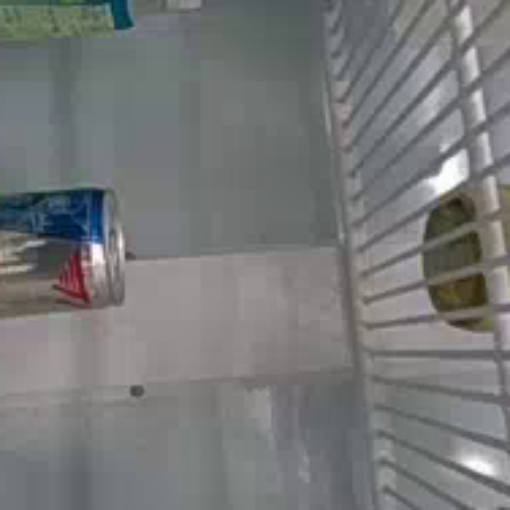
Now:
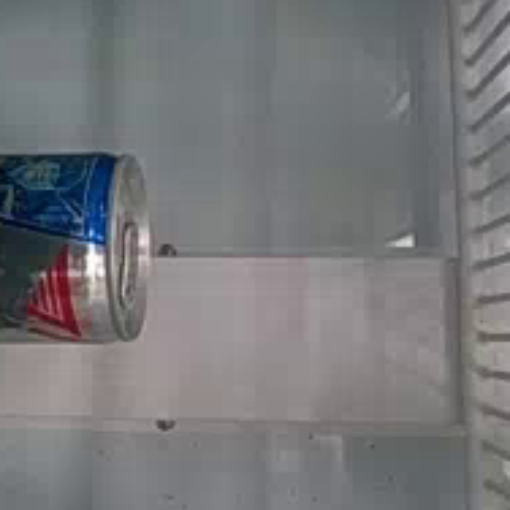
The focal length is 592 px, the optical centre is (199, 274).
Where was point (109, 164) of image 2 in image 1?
[100, 194]
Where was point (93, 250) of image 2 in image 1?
[96, 248]
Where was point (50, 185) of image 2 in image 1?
[65, 210]
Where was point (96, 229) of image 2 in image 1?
[96, 234]
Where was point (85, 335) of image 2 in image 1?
[93, 302]
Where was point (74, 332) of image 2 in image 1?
[86, 301]
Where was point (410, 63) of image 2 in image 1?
[302, 103]
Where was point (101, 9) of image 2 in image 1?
[63, 72]
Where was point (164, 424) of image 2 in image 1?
[136, 392]
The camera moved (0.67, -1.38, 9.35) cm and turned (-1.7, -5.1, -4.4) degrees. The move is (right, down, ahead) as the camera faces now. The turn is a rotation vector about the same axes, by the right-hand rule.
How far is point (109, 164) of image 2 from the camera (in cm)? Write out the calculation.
Same point in image 1: (100, 194)
Lens distortion: small
Without the rotation = (100, 194) rotated by (1.7, 5.1, 4.4) degrees = (160, 172)
Disparity in x = 160 - 109 = 51 px
Pixels from centre = 160 - 199 = -39 px
Depth = (focal length × move right - pixels from centre × move ahead) / disparity = (592 × 0.67 - (-39) × 9.35) / 51 = (396.64 - (-364.65)) / 51 = 761.29 / 51 = 14.9 cm
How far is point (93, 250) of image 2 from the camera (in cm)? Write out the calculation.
Same point in image 1: (96, 248)
Lens distortion: small
Without the rotation = (96, 248) rotated by (1.7, 5.1, 4.4) degrees = (152, 225)
Disparity in x = 152 - 93 = 59 px
Pixels from centre = 152 - 199 = -47 px
Depth = (focal length × move right - pixels from centre × move ahead) / disparity = (592 × 0.67 - (-47) × 9.35) / 59 = (396.64 - (-439.45)) / 59 = 836.09 / 59 = 14.2 cm
